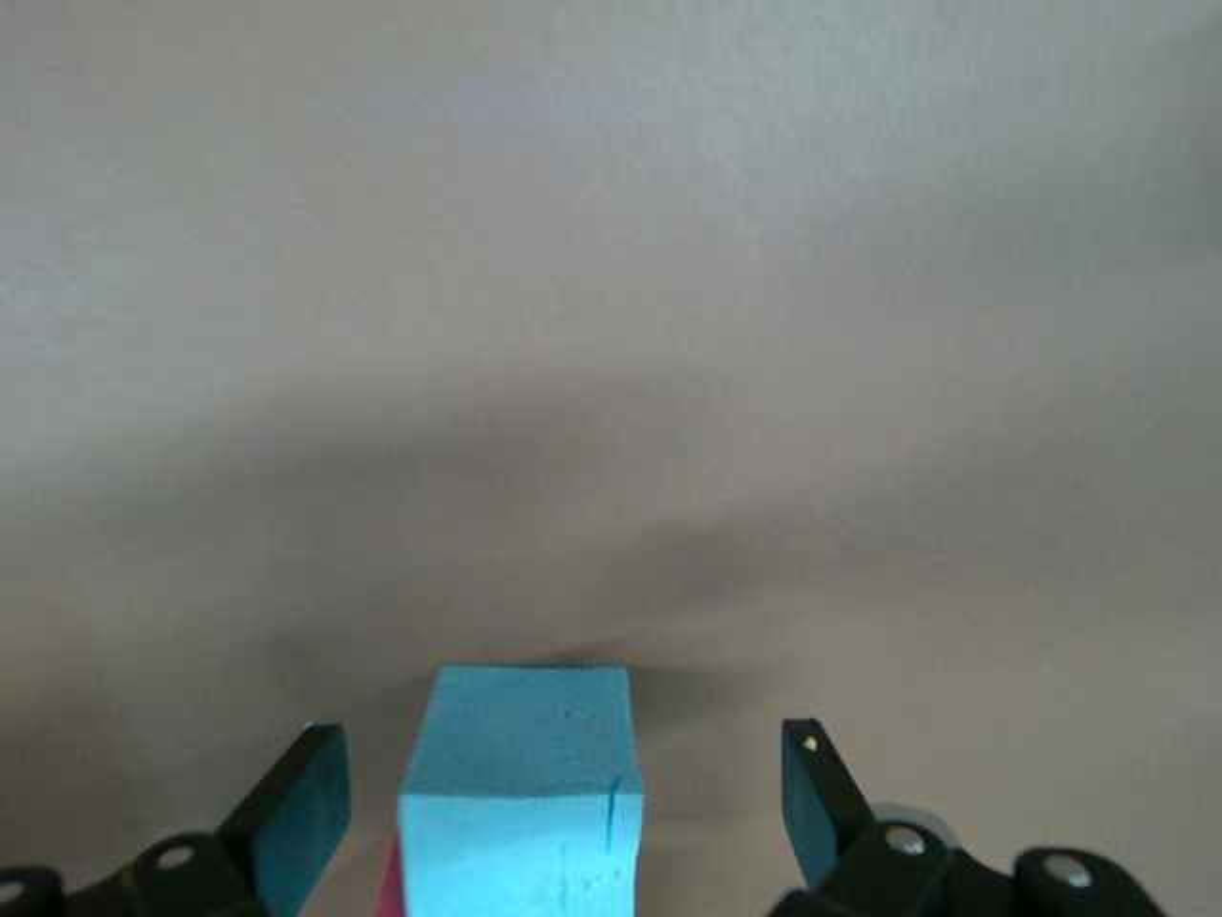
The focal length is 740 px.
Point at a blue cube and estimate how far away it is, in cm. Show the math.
Location: (520, 788)
Edges: (400, 791), (642, 791)
Size in pixels = 642 - 400 = 242 px
Actual size ≈ 5.8 cm
Distance from the camera = focal length * actual size / size in pixels = 740 * 5.8 / 242 = 17.7 cm
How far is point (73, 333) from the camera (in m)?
0.200
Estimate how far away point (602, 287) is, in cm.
20.3
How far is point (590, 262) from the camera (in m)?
0.201
